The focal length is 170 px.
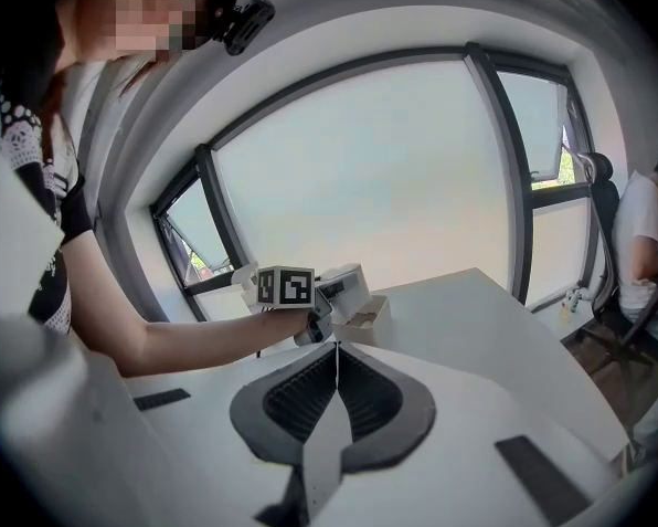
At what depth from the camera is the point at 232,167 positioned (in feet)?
2.903

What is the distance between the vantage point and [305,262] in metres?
0.992

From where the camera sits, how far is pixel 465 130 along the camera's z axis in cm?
53.9

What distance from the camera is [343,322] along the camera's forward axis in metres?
0.364

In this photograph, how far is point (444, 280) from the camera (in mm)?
464

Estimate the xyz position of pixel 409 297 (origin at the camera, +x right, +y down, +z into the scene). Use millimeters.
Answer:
(236, 102, 457)

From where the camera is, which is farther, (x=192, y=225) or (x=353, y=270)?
(x=192, y=225)

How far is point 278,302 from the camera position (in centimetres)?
24.3

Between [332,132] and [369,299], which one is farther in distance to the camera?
[332,132]

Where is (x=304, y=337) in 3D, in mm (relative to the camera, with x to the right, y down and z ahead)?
(-50, 145, 311)

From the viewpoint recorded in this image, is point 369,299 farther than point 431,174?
No

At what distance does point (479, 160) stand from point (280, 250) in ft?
3.939

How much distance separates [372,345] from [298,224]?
0.753m

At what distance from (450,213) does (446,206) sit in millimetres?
47

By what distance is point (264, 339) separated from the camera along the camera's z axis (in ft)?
0.847

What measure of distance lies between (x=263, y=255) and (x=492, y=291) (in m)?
1.128

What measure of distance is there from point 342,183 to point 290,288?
701 millimetres

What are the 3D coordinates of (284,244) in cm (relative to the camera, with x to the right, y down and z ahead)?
(-26.7, -11.2, 98.3)

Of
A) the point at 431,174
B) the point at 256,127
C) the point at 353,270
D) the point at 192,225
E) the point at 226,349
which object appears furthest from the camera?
the point at 192,225

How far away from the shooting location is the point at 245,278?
0.430 meters

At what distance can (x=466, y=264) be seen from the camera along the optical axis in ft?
2.505

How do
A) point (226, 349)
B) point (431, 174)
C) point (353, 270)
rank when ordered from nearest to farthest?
point (226, 349) < point (353, 270) < point (431, 174)

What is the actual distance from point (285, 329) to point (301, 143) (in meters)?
0.886
